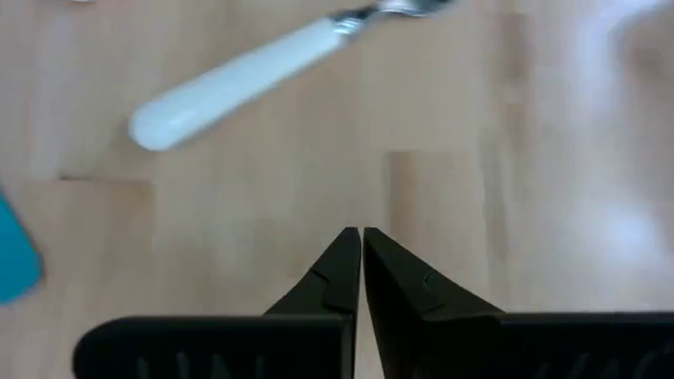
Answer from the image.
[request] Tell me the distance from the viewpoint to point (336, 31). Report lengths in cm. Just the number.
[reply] 13.9
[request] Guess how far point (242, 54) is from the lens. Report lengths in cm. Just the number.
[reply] 13.5
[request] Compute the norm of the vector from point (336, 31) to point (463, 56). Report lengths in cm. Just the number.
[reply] 5.6
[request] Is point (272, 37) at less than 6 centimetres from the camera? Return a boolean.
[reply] False
